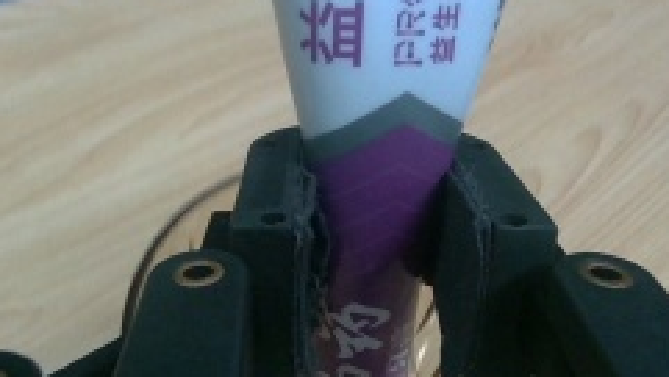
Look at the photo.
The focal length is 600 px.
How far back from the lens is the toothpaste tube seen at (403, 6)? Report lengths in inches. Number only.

3.1

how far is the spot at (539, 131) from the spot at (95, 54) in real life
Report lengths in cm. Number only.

23.0

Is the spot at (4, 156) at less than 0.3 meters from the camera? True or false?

true

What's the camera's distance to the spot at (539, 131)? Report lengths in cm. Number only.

29.9

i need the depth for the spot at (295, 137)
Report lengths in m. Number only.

0.102

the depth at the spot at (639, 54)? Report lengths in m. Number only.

0.349

